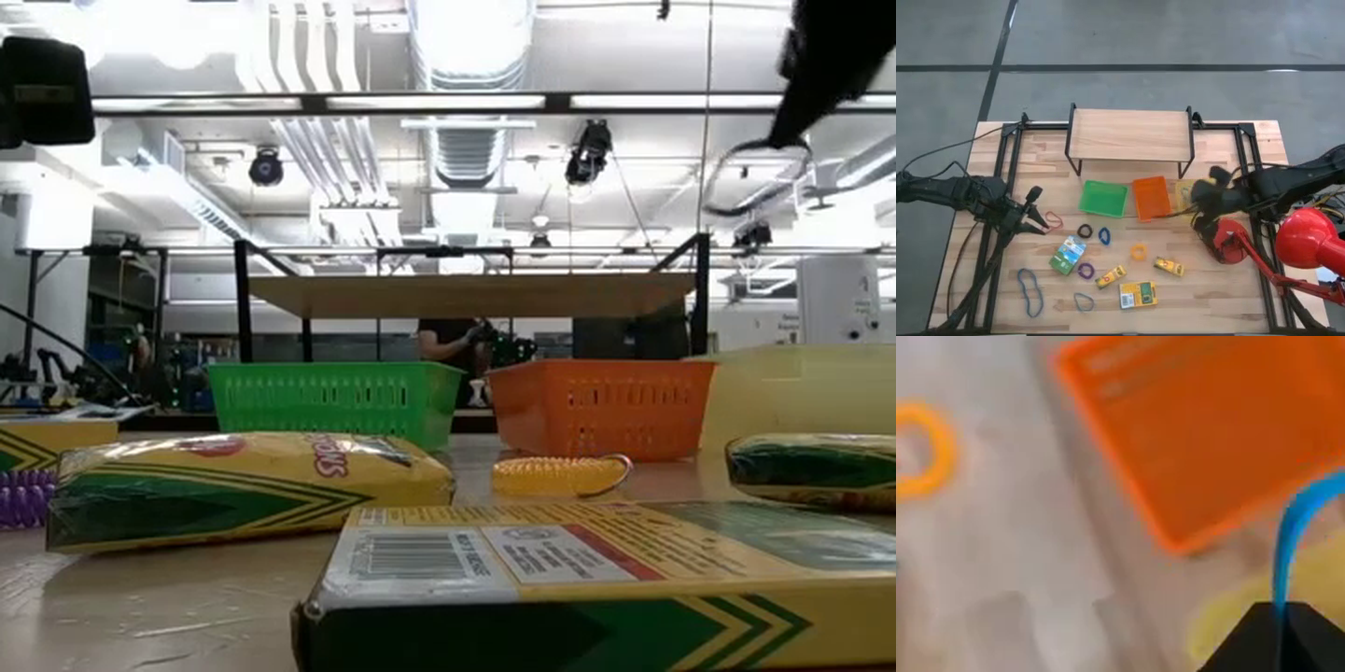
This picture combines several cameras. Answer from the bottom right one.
What is the distance between the camera and the orange tray at (1242, 386)?
1: 118 cm
2: 32 cm
3: 62 cm
4: 17 cm

2

How far away from the viewer does point (919, 454) sit?
1: 67 cm
2: 33 cm
3: 136 cm

2

Estimate how far from the lens point (1250, 660) is.
1: 4 cm
2: 8 cm

2

How far back from the lens is point (1014, 380)?
1: 54 cm
2: 34 cm

2

Let me know the depth of point (1115, 553).
1: 62 cm
2: 31 cm
3: 7 cm
4: 15 cm

2

Next, the distance between point (971, 459) and point (919, 454).
1: 6 cm
2: 12 cm
3: 3 cm
4: 27 cm

3

Check: point (1266, 447) nearer than 13 cm to camera?
1: Yes
2: No

2

Need depth of point (1071, 605) from the camera.
1: 30 cm
2: 3 cm
3: 7 cm
4: 14 cm

1

